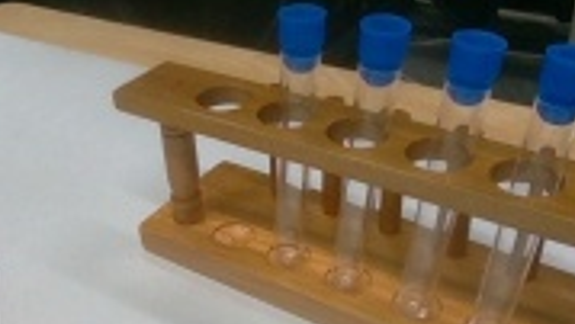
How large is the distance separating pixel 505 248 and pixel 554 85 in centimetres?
6.1

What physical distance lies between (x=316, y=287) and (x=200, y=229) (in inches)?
2.61

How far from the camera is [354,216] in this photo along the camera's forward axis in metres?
0.270

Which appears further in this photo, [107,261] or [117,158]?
[117,158]

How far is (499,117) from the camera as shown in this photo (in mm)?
475

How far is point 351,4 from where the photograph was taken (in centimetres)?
191.4

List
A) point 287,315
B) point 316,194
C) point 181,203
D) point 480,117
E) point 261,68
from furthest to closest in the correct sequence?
point 261,68 → point 316,194 → point 181,203 → point 287,315 → point 480,117

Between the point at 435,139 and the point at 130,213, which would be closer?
the point at 435,139

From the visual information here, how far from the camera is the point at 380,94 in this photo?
0.780 ft

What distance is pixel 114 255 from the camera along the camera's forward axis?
1.095 feet

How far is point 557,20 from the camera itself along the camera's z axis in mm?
2169

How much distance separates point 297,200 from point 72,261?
12.1 centimetres

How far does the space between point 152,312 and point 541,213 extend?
0.552 ft

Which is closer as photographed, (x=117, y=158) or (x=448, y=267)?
(x=448, y=267)

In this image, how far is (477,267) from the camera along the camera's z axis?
294mm

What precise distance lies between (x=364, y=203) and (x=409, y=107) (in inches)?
9.25

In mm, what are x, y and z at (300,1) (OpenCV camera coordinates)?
(29, -372, 1669)

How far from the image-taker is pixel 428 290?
0.269 meters

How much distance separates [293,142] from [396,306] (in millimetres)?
81

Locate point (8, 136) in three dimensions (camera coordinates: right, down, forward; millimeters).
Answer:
(-178, -16, 441)

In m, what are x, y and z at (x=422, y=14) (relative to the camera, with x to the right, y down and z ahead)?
(0.418, -0.455, 2.231)

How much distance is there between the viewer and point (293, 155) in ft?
0.824

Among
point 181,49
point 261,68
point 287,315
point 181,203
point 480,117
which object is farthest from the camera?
point 181,49
